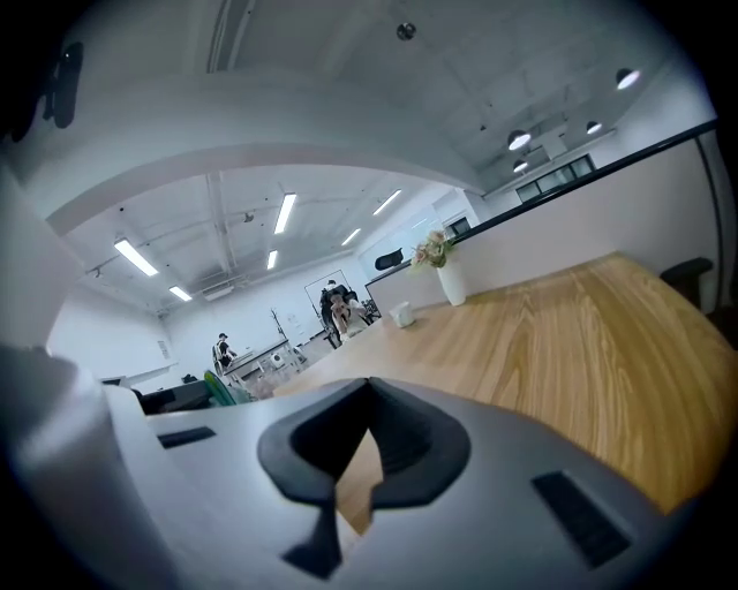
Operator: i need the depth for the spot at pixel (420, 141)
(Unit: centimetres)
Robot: 228.9 centimetres
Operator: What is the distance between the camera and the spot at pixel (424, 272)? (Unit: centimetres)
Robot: 82.2 centimetres
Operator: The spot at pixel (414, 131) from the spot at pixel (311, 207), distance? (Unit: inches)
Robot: 108.9 inches
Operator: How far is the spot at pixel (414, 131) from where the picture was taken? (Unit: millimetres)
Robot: 2244 millimetres
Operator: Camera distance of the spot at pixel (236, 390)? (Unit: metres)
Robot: 0.191 metres
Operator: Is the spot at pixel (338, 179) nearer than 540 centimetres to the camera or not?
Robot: yep
